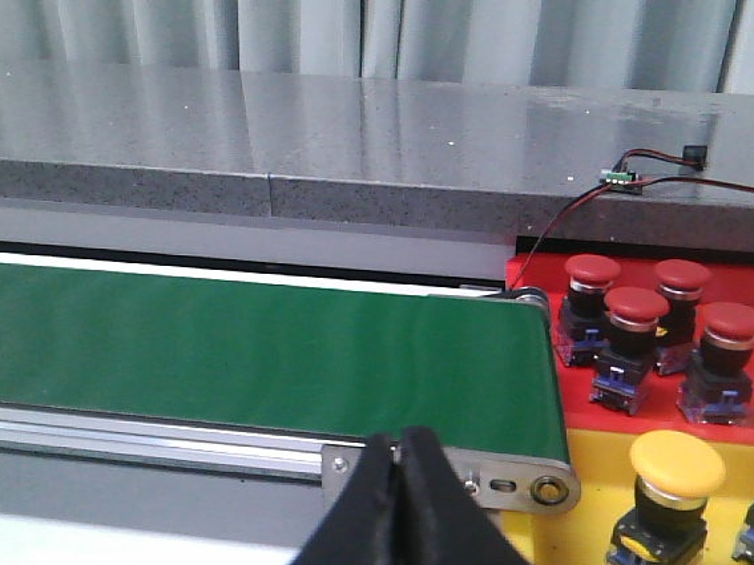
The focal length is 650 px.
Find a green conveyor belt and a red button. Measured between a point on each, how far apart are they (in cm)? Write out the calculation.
Green conveyor belt: pixel (286, 358), depth ≈ 35.4 cm
Red button: pixel (634, 305), depth ≈ 40.1 cm
Gap across the image ≈ 20.7 cm
Depth gap = 40.1 - 35.4 = 4.7 cm
Total distance = sqrt(gap across the image^2 + depth gap^2) = sqrt(20.7^2 + 4.7^2) = 21.2 cm
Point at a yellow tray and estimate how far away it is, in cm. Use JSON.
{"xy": [564, 544], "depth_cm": 33.2}
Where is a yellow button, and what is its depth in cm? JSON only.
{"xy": [673, 461], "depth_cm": 27.3}
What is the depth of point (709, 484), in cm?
26.3
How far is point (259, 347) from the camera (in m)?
0.364
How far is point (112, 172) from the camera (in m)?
0.593
